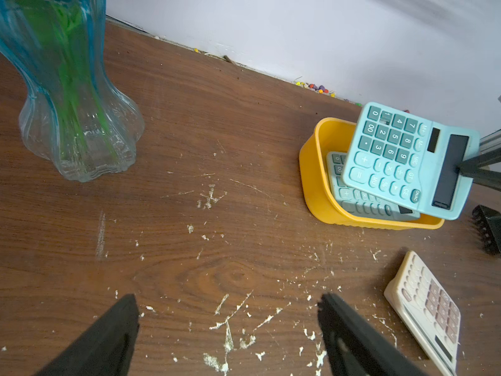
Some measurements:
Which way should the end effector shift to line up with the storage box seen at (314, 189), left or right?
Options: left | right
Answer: right
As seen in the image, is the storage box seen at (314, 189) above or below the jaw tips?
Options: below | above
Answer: above
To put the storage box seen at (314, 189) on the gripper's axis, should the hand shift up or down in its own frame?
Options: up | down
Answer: down
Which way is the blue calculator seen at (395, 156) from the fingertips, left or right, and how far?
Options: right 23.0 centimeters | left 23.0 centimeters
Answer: right 23.0 centimeters
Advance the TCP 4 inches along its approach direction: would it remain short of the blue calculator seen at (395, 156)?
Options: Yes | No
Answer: Yes
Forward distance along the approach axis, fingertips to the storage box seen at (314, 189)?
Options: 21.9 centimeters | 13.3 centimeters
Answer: 21.9 centimeters
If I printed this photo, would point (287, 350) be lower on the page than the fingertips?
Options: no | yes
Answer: yes
